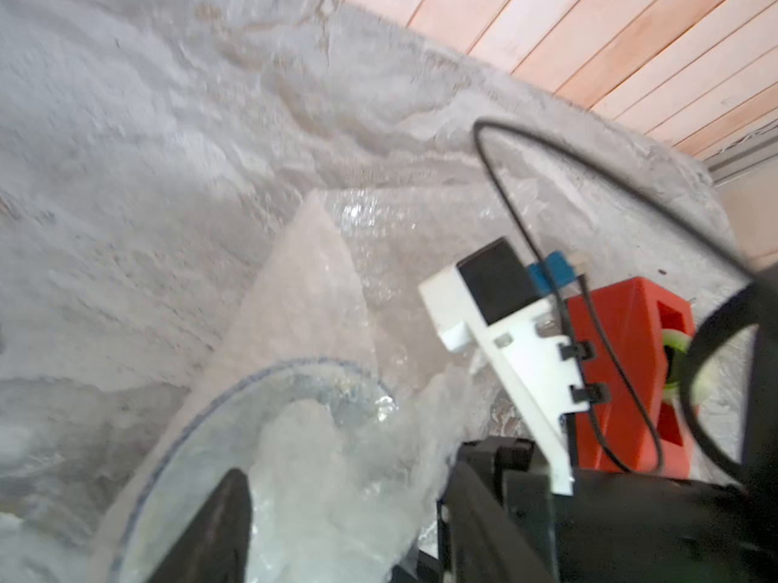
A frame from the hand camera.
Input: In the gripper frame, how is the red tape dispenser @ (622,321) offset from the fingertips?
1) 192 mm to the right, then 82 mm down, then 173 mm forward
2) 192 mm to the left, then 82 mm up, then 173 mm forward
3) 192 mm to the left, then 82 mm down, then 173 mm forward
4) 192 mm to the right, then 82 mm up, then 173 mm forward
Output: 1
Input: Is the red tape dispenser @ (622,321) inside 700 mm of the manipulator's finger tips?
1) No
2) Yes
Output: 2
